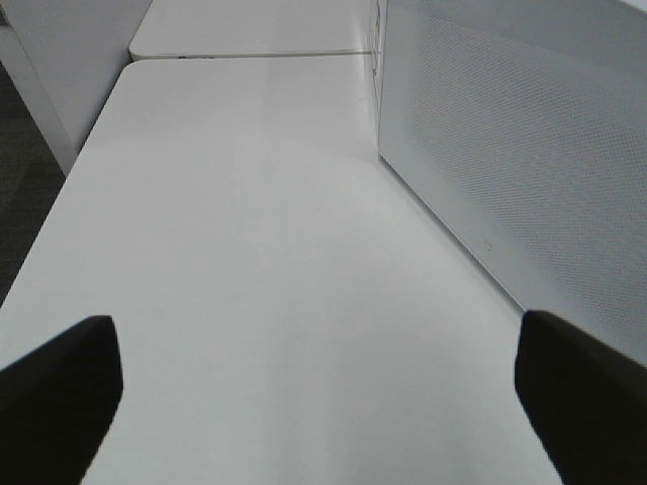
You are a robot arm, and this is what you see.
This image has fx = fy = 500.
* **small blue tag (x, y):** Not in view
* **farther from camera (the spot at (187, 73) vs the spot at (494, 117)):** The spot at (187, 73)
* **the spot at (249, 358) z distance from camera:** 38.5cm
* **pixel of the perforated white panel:** (505, 140)
